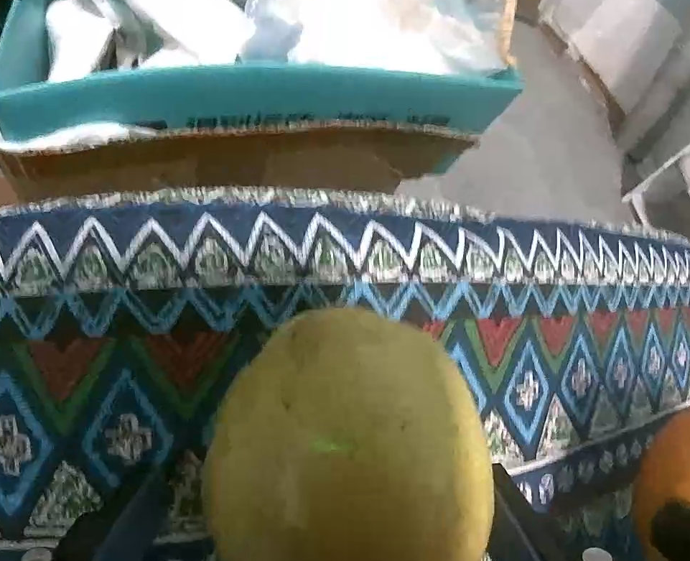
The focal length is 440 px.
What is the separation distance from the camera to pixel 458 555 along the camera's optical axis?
68 millimetres

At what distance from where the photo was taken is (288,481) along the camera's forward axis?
0.221 ft

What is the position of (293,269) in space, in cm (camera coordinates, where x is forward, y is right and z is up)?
(13.0, -1.5, 0.3)

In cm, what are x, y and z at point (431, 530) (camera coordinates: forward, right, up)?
(6.6, 1.6, -4.3)

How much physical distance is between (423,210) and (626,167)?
127.8 centimetres

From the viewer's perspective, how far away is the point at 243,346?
122 millimetres

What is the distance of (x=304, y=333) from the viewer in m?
0.081

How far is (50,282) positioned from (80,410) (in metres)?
0.037

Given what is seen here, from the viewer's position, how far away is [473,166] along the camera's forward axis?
0.811 metres

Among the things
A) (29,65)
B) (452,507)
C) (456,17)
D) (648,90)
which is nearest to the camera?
(452,507)

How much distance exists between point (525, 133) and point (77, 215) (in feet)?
3.387

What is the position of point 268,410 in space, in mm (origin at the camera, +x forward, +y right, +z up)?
(74, -13, -23)

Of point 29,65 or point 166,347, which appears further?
point 29,65

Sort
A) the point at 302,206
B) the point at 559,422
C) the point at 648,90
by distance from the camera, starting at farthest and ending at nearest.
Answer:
the point at 648,90
the point at 559,422
the point at 302,206

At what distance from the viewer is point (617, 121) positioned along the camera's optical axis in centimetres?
119.2

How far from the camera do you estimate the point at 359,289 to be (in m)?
0.136

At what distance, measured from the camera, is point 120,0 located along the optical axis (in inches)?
8.65

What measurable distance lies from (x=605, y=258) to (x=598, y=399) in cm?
6.7

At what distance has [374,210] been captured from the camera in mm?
148

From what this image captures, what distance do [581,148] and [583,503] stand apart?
44.09 inches

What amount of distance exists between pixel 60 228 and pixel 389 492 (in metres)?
0.113

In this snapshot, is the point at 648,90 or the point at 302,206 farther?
the point at 648,90

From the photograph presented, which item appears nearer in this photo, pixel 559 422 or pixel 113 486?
pixel 113 486
